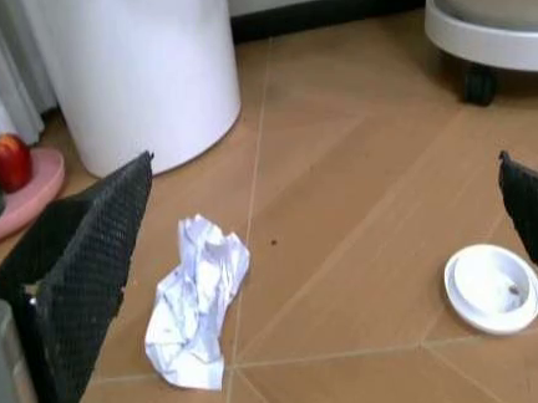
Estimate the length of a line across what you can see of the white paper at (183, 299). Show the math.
Real size ≈ 8.2 cm
Opposite edges: (157, 293), (225, 309)
Size in the image = √((225 − 157)² + (309 − 293)²) = 70 px
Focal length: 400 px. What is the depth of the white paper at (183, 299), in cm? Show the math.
Distance from the camera = focal length × real size ÷ size in the image = 400 × 8.2 ÷ 70 = 46.9 cm
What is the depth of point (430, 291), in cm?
46.0
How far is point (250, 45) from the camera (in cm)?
112.9
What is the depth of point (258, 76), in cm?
97.3
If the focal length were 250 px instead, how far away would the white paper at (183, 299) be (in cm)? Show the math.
Distance from the camera = focal length × real size ÷ size in the image = 250 × 8.2 ÷ 70 = 29.3 cm
